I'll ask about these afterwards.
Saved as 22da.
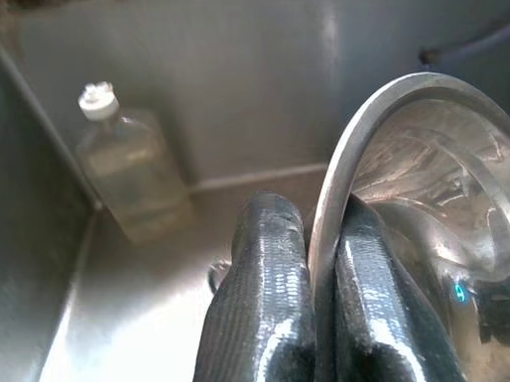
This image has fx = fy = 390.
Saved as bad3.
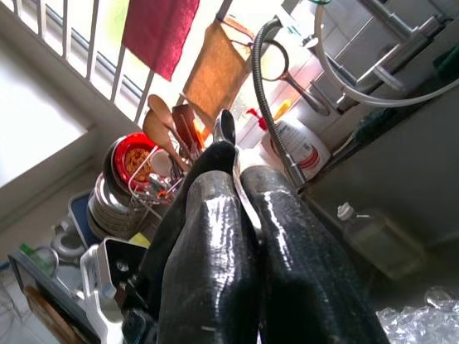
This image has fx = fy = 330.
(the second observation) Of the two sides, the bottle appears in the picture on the right.
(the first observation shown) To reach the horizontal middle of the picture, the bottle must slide right.
